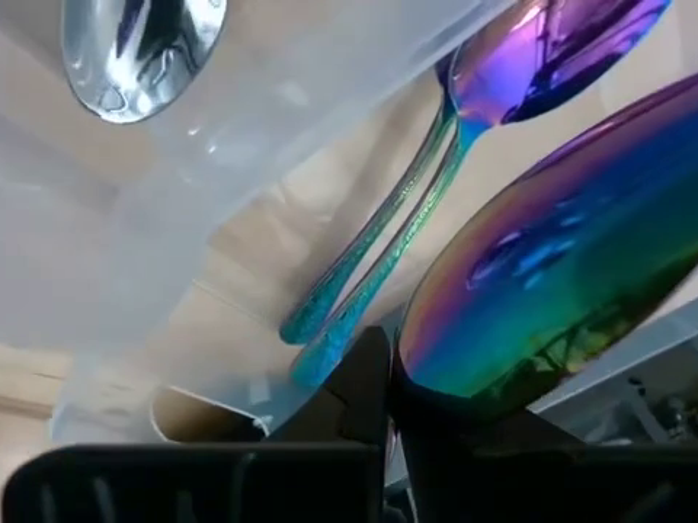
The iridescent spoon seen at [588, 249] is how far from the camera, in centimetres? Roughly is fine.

6 centimetres

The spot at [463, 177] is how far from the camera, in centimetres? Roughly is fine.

19 centimetres

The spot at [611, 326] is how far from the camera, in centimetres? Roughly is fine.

6 centimetres

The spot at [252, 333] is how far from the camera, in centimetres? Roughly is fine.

22 centimetres

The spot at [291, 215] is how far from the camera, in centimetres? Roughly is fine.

18 centimetres

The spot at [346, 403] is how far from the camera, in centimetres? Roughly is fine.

7 centimetres

